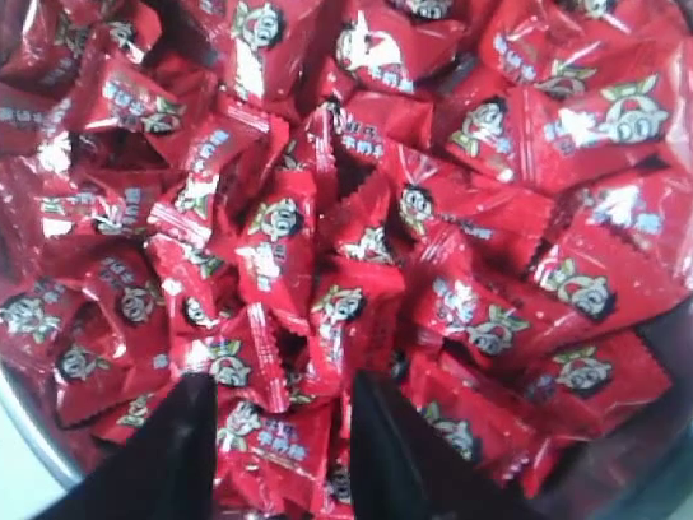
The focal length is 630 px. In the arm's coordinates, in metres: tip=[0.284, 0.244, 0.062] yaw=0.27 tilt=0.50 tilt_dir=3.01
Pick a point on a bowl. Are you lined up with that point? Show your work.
Bowl: pixel (618, 486)
Where the gripper would land: (363, 347)
Offset right in the picture ≈ 0.059 m
Offset up in the picture ≈ -0.022 m
Picture right, in the arm's axes = (cos(yaw), sin(yaw)) = (cos(0.27), sin(0.27)) = (0.964, 0.267)
Picture up, in the arm's axes = (-sin(yaw), cos(yaw)) = (-0.267, 0.964)
Move = offset right · picture right + offset up · picture up = 0.059 · (0.964, 0.267) + (-0.022) · (-0.267, 0.964) = (0.063, -0.005) m
Target = tip + move = (0.284, 0.244) + (0.063, -0.005) = (0.347, 0.239) m
Length of the move = √(0.063² + (-0.005)²) = 0.063 m
Lined up (within 0.02 m)? 0.063 ≥ 0.02, so no
